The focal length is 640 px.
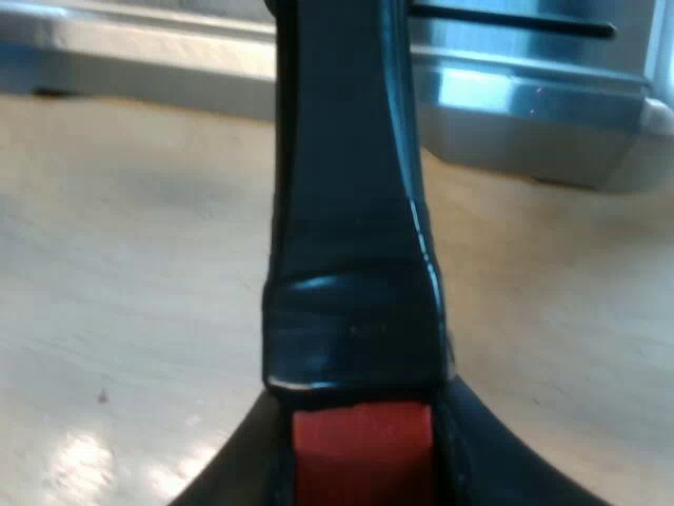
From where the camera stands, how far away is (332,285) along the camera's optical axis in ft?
0.293

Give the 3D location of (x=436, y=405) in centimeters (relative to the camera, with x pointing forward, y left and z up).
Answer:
(9.0, -1.2, -2.0)

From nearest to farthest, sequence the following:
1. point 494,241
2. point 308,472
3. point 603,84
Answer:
point 308,472, point 603,84, point 494,241

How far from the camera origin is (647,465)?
236 mm

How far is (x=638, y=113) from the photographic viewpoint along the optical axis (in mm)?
197

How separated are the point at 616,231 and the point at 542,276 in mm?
33

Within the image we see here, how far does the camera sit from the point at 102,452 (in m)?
0.257

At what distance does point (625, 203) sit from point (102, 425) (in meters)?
0.222

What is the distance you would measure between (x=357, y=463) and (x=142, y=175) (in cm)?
21.1

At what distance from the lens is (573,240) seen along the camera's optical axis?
249mm

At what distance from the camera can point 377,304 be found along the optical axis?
8.8 centimetres

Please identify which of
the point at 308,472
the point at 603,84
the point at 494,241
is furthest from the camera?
the point at 494,241

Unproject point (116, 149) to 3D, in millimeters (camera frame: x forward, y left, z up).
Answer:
(273, 97, 49)

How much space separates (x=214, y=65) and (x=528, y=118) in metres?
0.104

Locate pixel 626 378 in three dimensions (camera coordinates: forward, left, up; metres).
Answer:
(0.241, -0.104, -0.042)

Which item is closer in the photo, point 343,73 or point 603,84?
point 343,73

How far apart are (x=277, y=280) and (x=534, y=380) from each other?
17.8 centimetres

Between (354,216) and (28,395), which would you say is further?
(28,395)

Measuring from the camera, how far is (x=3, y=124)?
0.917 ft

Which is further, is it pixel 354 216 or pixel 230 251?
pixel 230 251

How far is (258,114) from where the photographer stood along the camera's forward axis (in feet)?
0.778

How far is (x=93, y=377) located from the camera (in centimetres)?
26.1

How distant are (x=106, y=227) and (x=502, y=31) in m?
0.172
